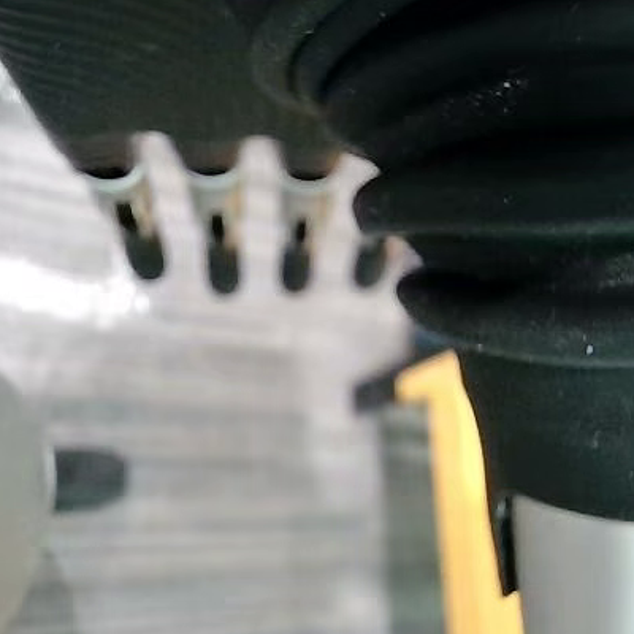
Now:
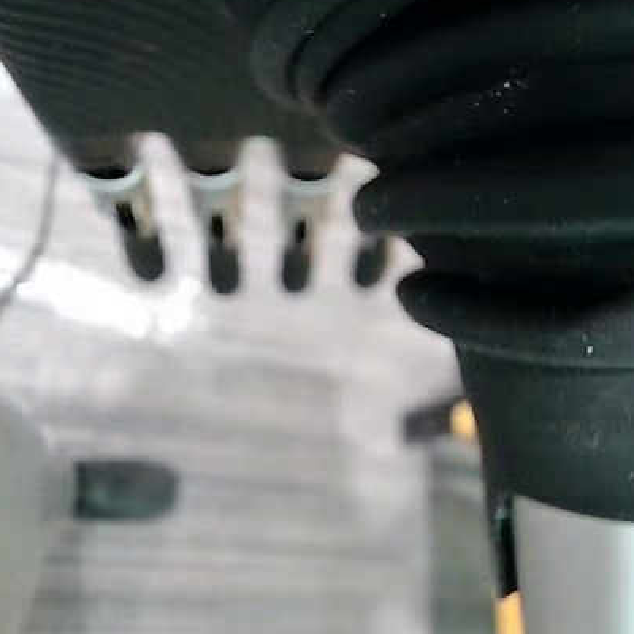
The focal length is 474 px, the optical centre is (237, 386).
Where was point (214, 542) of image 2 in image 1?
[169, 525]
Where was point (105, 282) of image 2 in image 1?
[37, 269]
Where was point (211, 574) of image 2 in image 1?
[168, 557]
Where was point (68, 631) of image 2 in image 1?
[23, 627]
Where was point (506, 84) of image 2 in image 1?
on the gripper
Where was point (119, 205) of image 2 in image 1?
on the gripper
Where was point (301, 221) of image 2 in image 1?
on the gripper
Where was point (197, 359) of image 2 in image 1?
[140, 341]
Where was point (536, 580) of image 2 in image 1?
on the gripper
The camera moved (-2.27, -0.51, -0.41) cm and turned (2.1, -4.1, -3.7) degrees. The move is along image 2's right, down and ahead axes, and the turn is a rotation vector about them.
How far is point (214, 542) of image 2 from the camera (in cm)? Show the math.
Match in image 1: (169, 525)
Lens distortion: small
Without the rotation = (169, 525) rotated by (-2.1, 4.1, 3.7) degrees = (193, 539)
Disparity in x = 193 - 214 = -21 px
Pixels from centre = 193 - 237 = -44 px
Depth = (focal length · move right - pixels from centre · move ahead) / disparity = (474 · (-2.27) - (-44) · (-0.41)) / (-21) = (-1075.98 - 18.04) / (-21) = -1094.02 / (-21) = 52.1 cm
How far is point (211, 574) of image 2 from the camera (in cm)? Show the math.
Match in image 1: (168, 557)
Lens distortion: small
Without the rotation = (168, 557) rotated by (-2.1, 4.1, 3.7) degrees = (190, 572)
Disparity in x = 190 - 211 = -21 px
Pixels from centre = 190 - 237 = -47 px
Depth = (focal length · move right - pixels from centre · move ahead) / disparity = (474 · (-2.27) - (-47) · (-0.41)) / (-21) = (-1075.98 - 19.27) / (-21) = -1095.25 / (-21) = 52.2 cm
